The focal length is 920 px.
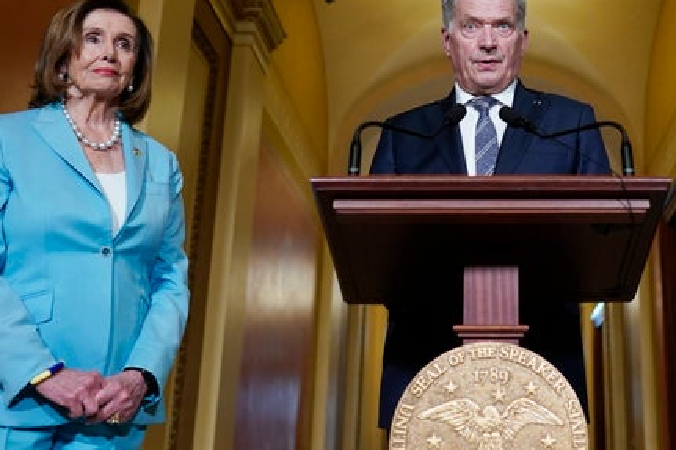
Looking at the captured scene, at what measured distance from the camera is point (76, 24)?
5.91 ft

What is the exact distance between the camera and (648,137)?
330 inches

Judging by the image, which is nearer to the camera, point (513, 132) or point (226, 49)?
point (513, 132)

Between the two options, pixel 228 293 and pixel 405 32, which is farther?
pixel 405 32

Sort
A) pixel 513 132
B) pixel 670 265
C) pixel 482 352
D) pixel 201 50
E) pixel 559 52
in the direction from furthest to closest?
pixel 559 52
pixel 670 265
pixel 201 50
pixel 513 132
pixel 482 352

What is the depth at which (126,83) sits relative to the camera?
6.05 ft

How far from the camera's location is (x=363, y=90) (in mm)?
8782

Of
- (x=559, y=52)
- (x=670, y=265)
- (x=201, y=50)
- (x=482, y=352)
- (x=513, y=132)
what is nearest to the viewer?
(x=482, y=352)

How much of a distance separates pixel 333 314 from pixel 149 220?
672cm

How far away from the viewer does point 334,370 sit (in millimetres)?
8418

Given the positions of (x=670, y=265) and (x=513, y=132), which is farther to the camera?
(x=670, y=265)

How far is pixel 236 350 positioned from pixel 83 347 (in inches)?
145

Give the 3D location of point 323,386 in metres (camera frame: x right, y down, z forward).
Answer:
(-0.11, 1.38, 7.95)

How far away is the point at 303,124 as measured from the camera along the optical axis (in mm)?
7656

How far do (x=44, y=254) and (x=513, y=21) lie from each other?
895 millimetres

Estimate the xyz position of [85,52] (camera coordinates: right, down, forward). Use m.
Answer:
(-0.48, -0.33, 1.79)

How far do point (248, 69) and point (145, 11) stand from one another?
1.63m

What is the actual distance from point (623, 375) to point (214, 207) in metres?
5.62

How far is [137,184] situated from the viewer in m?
1.71

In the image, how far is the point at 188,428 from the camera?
4.77m

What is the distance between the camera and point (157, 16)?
13.0ft

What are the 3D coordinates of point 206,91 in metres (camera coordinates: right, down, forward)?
(-0.72, -0.73, 5.12)

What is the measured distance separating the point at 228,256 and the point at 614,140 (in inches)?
218
